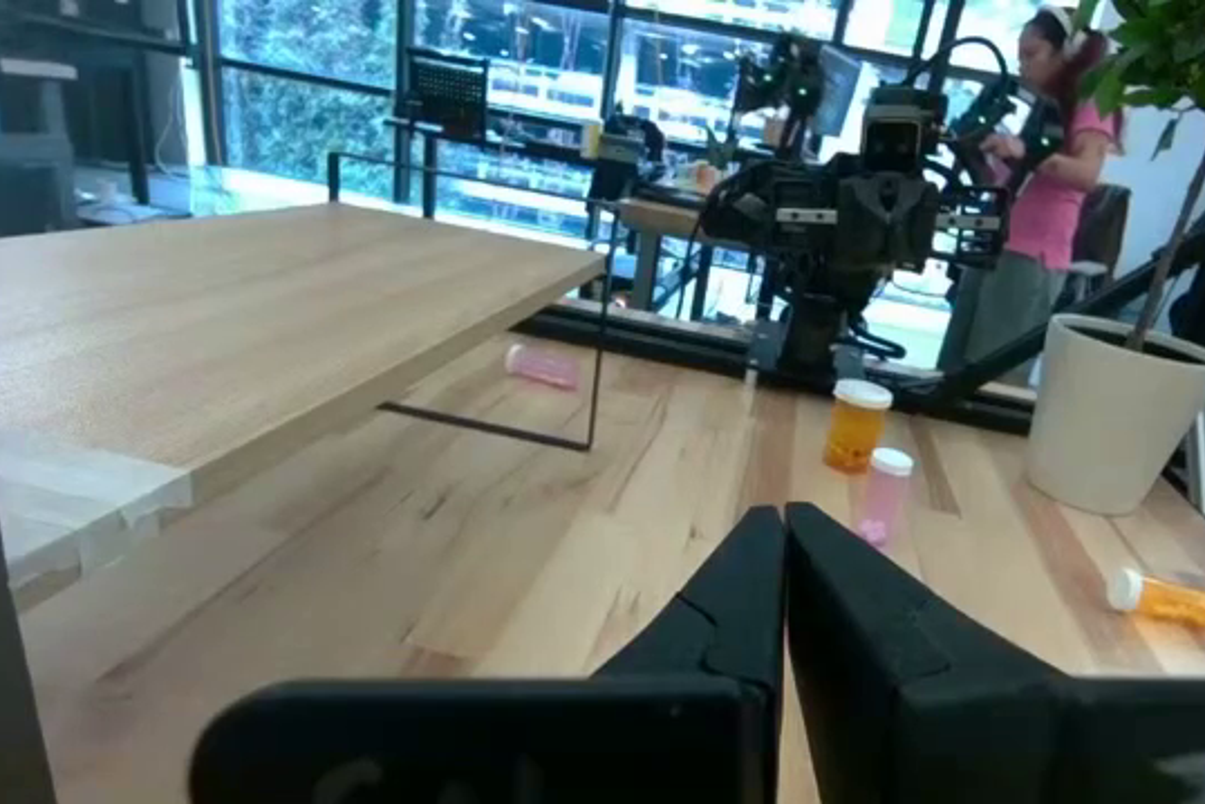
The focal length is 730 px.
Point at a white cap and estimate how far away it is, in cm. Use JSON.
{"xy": [867, 395], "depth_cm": 56.9}
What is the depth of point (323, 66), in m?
4.107
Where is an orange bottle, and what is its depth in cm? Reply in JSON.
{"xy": [1141, 594], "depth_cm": 45.3}
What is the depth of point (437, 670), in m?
0.315
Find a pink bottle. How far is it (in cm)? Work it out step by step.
Location: (538, 366)
Edges: (506, 356), (579, 377)
Apparent span = sqrt((579 - 506)^2 + (377 - 356)^2) = 76 px
Actual span: about 7.6 cm
Distance from the camera = focal length * actual span / apparent span = 730 * 7.6 / 76 = 73.0 cm
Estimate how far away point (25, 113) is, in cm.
292.0
